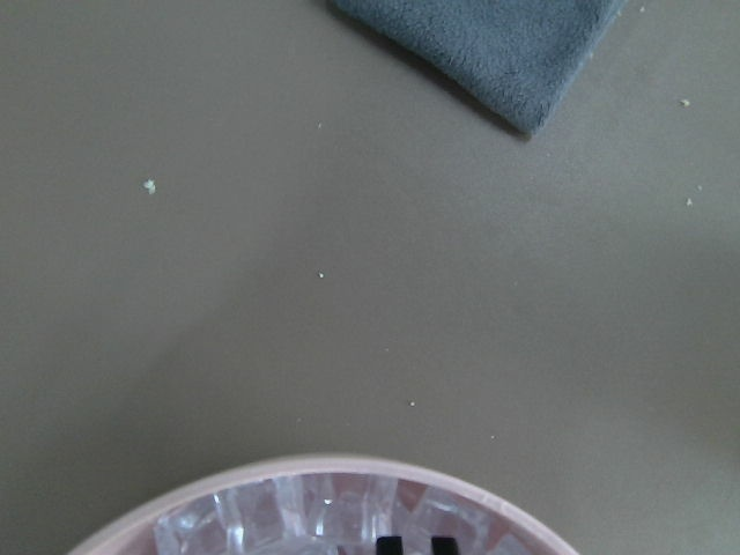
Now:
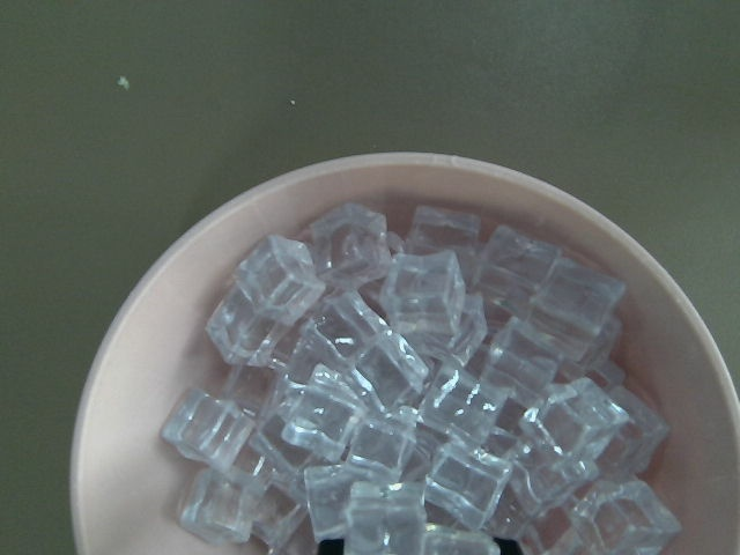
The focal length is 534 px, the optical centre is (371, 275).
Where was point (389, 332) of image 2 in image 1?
out of view
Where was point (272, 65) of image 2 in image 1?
[316, 230]
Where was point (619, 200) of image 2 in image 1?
[601, 485]
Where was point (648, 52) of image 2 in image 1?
[666, 353]
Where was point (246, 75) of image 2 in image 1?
[286, 230]
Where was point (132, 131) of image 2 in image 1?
[142, 240]
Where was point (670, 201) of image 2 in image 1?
[645, 502]
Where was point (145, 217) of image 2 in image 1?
[119, 336]
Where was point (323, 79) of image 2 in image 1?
[361, 263]
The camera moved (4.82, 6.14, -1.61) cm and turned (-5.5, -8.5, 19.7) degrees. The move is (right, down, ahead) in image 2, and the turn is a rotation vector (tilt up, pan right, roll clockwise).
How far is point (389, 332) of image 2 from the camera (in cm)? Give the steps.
Match in image 1: out of view, so can't triangulate
Depth ≈ 19.0 cm
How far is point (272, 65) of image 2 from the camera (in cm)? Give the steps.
Match in image 1: (316, 230)
Lens distortion: small
Without the rotation = (316, 230) rotated by (5.5, 8.5, -19.7) degrees = (373, 187)
Parallax in y = 187 - 65 = 122 px
Pixels from centre = 187 - 275 = -88 px
Depth = (focal length * move down - pixels from centre * move ahead) / parallax = (534 * 6.14 - (-88) * (-1.61)) / 122 = (3278.76 - 141.68) / 122 = 3137.08 / 122 = 25.7 cm
